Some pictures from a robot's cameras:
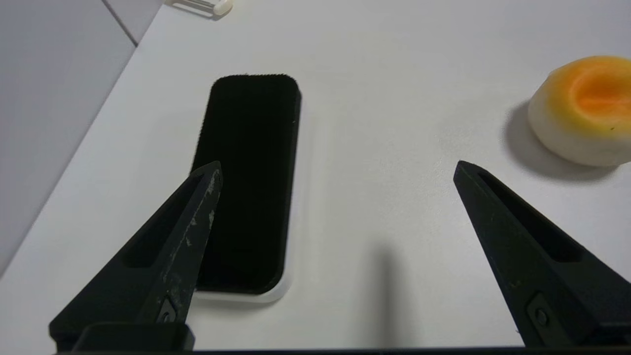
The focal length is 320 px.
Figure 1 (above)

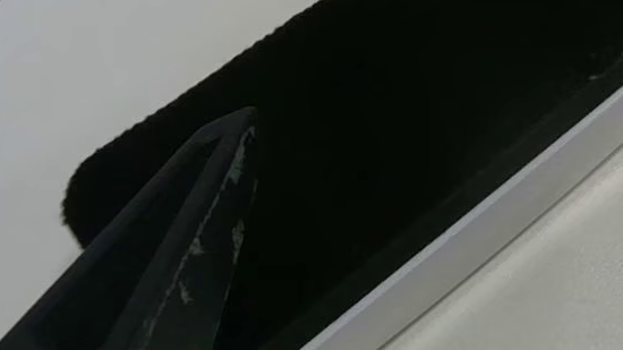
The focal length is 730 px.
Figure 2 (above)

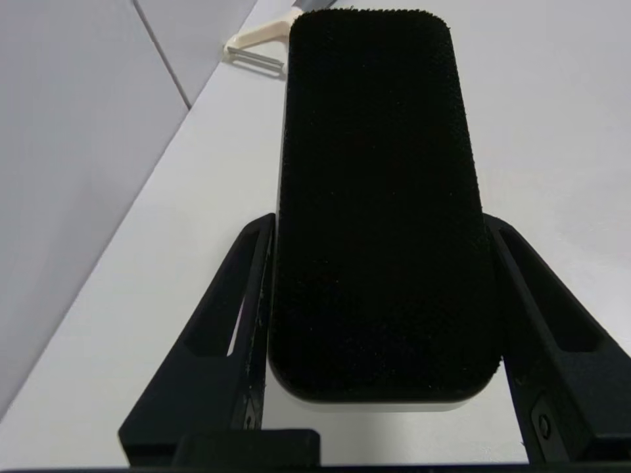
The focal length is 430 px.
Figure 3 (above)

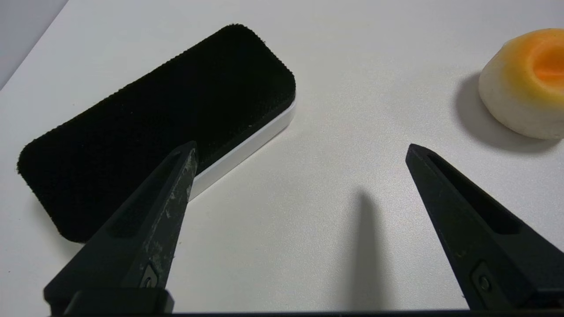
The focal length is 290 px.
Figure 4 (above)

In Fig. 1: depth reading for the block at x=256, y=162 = 16.5 centimetres.
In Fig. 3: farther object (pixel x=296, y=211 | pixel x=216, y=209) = Pixel x=216, y=209.
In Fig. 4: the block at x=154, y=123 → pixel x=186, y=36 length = 8.9 centimetres.
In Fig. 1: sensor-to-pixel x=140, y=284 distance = 6.9 centimetres.
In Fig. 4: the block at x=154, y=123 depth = 13.2 centimetres.
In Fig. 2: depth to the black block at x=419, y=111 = 13.2 centimetres.
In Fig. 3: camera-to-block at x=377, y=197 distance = 10.1 centimetres.
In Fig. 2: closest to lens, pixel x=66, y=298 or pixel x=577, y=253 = Pixel x=66, y=298.
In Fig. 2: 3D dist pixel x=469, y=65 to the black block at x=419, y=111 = 1.3 centimetres.
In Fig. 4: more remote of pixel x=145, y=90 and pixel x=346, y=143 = Pixel x=346, y=143.
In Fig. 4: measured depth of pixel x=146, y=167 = 12.4 centimetres.
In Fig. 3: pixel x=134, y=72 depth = 24.0 centimetres.
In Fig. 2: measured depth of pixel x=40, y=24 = 21.1 centimetres.
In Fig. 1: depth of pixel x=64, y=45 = 19.7 centimetres.
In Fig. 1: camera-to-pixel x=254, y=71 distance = 23.1 centimetres.
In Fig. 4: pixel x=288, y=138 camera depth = 16.1 centimetres.
